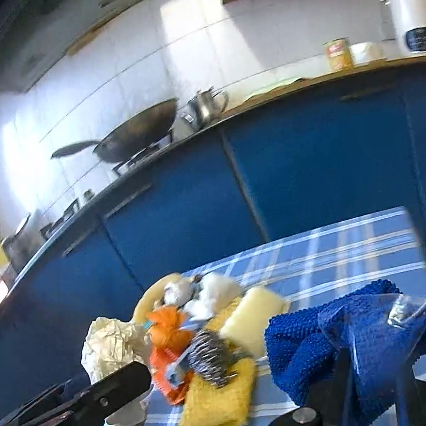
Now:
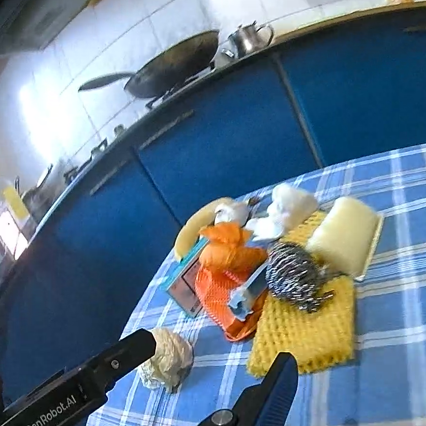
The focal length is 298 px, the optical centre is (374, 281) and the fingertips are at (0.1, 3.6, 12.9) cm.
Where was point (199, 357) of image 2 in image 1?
[150, 414]
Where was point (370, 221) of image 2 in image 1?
[275, 308]
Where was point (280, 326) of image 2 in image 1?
[200, 396]
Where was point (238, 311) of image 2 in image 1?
[172, 381]
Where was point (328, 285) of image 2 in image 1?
[235, 366]
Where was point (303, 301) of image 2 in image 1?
[213, 380]
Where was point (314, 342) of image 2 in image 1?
[221, 411]
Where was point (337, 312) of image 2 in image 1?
[237, 389]
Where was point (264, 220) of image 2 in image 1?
[198, 302]
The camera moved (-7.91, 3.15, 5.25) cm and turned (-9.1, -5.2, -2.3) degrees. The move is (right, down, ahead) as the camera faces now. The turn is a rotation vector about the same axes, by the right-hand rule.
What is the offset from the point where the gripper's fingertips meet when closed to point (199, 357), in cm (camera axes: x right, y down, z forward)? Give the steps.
Same point in image 1: (150, 414)
Lens distortion: too large to triangulate
Depth by eye ≈ 24.2 cm
Right of the camera ≈ -16.7 cm
Down from the camera ≈ 7.2 cm
Offset = (right, down, depth) - fingertips = (-16.7, 7.2, 24.2) - (0.1, 3.6, 12.9) = (-16.8, 3.6, 11.3) cm
Would closing now pinch that exact spot? no
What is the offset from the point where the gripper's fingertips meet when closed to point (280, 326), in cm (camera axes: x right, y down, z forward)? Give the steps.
Same point in image 1: (200, 396)
Lens distortion: too large to triangulate
Depth by eye ≈ 22.0 cm
Right of the camera ≈ -7.2 cm
Down from the camera ≈ 3.4 cm
Offset = (right, down, depth) - fingertips = (-7.2, 3.4, 22.0) - (0.1, 3.6, 12.9) = (-7.3, -0.2, 9.1) cm
Would closing now pinch that exact spot? no
